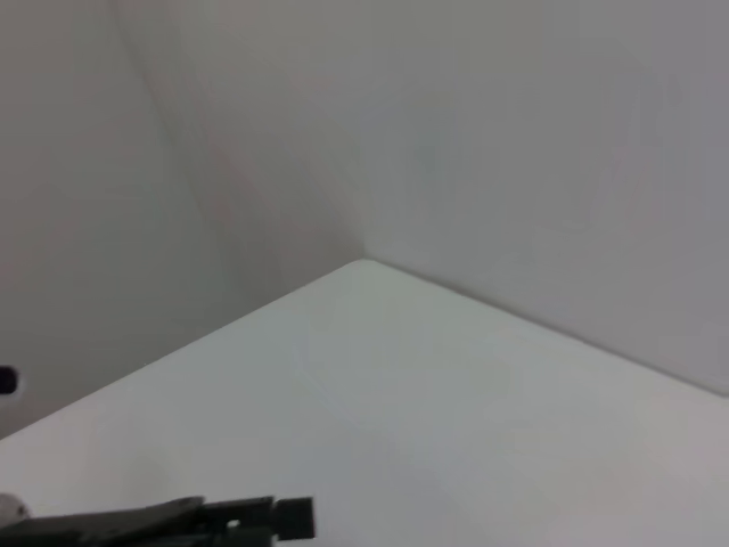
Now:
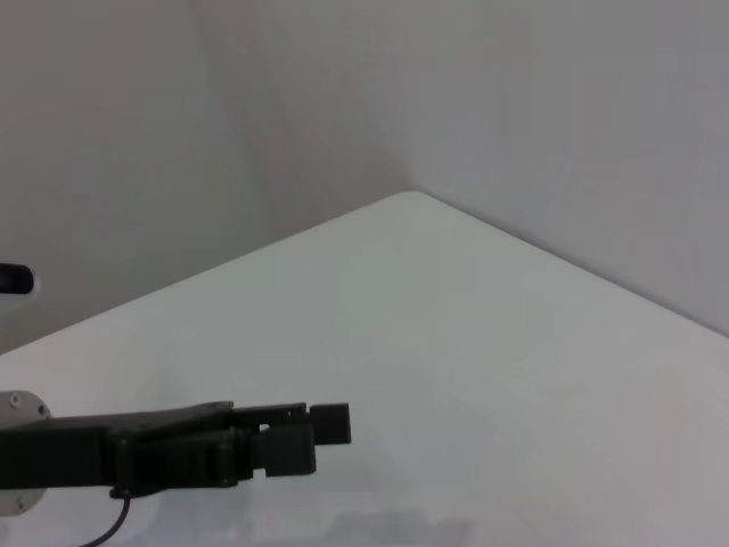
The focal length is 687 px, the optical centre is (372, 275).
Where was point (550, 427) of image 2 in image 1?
[493, 462]
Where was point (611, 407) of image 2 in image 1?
[546, 437]
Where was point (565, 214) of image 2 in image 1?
[498, 267]
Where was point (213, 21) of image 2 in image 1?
[171, 118]
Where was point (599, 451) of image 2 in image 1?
[537, 479]
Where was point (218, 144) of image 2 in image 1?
[183, 232]
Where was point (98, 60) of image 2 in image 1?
[62, 164]
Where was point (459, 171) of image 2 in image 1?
[403, 236]
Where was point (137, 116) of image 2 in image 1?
[103, 213]
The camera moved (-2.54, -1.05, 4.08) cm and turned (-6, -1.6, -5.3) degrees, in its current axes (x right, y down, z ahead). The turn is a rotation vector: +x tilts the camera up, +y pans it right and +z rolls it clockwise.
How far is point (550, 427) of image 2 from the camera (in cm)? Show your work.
Same point in image 1: (493, 462)
Lens distortion: small
Without the rotation = (493, 462) rotated by (6, 1.6, 5.3) degrees = (496, 398)
Shift in x = 496 - 550 = -54 px
Pixels from centre = 496 - 372 = 124 px
Depth = (focal length × move right - pixels from centre × move ahead) / shift = (687 × (-2.54) - 124 × 4.08) / (-54) = (-1744.98 - 505.92) / (-54) = -2250.9 / (-54) = 41.7 cm
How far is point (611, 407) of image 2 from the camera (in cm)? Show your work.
Same point in image 1: (546, 437)
Lens distortion: small
Without the rotation = (546, 437) rotated by (6, 1.6, 5.3) degrees = (551, 380)
Shift in x = 551 - 611 = -60 px
Pixels from centre = 551 - 372 = 179 px
Depth = (focal length × move right - pixels from centre × move ahead) / shift = (687 × (-2.54) - 179 × 4.08) / (-60) = (-1744.98 - 730.32) / (-60) = -2475.3 / (-60) = 41.3 cm
